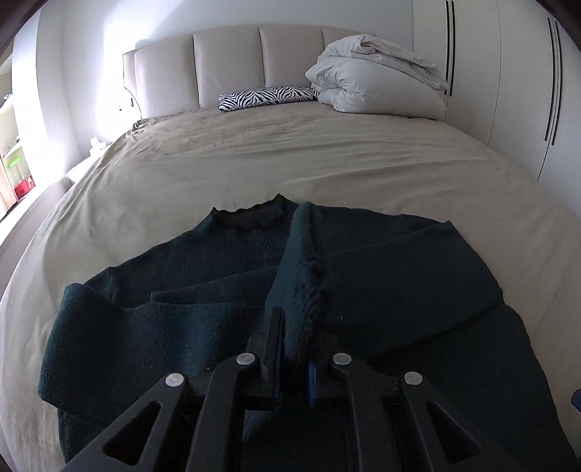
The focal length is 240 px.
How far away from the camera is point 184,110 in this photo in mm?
1246

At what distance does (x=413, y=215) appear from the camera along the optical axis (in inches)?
11.74

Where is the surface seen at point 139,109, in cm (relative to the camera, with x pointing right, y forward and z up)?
(-103.2, 118.4, 88.5)

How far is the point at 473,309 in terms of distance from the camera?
0.175 m

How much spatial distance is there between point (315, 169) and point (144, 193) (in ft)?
1.113

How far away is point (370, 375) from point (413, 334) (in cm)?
13.6

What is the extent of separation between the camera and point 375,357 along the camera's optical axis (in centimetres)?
15.6

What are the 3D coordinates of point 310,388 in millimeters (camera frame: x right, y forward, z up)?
(6, 63, -48)

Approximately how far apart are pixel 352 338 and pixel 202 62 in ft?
5.300

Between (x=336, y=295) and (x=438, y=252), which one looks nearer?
(x=336, y=295)

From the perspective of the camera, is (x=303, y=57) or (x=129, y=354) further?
(x=303, y=57)

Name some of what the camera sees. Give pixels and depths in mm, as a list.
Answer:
- zebra pillow (268, 97): 1139 mm
- dark green sweater (387, 293): 203 mm
- beige bed (291, 156): 489 mm
- padded headboard (230, 68): 1167 mm
- folded white duvet (375, 80): 774 mm

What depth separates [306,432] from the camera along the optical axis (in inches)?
4.48

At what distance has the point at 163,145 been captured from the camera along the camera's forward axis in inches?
27.90

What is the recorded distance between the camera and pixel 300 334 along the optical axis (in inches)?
3.28

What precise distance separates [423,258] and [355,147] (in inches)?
15.03

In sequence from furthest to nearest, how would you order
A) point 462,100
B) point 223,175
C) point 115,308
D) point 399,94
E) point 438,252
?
point 462,100 → point 399,94 → point 223,175 → point 438,252 → point 115,308

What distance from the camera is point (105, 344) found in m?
0.141
